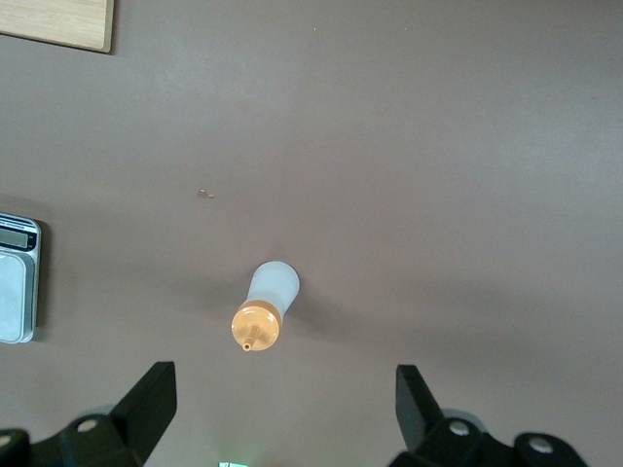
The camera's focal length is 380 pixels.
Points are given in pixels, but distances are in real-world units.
The spot at pixel column 485, row 44 and the spot at pixel column 29, row 366 are 856 mm apart.
The spot at pixel column 174, row 58 sits 519 mm from the camera.
The spot at pixel column 321, row 291 and the spot at pixel column 50, row 429 sit about 540 mm from each other.
